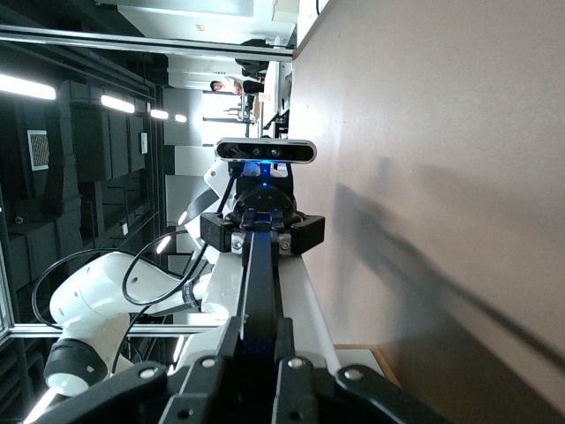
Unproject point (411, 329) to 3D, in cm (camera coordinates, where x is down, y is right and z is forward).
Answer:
(11.3, 12.4, 33.3)

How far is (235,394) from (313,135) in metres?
0.772

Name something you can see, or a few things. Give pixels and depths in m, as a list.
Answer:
- handle (259, 283): 0.172 m

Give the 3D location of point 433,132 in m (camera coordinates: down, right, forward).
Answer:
(-0.072, 0.132, 0.303)

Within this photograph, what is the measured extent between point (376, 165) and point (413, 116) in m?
0.103

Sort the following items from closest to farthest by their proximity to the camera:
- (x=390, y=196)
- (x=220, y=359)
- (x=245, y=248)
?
(x=220, y=359), (x=245, y=248), (x=390, y=196)

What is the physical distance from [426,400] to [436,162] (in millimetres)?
212

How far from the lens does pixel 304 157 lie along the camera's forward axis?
0.334 meters

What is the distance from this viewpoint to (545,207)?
0.612ft

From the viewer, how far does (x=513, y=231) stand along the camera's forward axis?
20.9 centimetres

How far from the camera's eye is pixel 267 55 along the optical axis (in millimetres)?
1283

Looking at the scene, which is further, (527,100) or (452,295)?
(452,295)

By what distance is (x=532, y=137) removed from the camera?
0.196 m

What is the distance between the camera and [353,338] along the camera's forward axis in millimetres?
507

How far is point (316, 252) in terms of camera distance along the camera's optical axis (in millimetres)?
792

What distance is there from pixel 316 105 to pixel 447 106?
1.906ft

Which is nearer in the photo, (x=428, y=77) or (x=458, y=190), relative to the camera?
(x=458, y=190)

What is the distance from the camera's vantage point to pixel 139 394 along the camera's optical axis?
0.334 ft
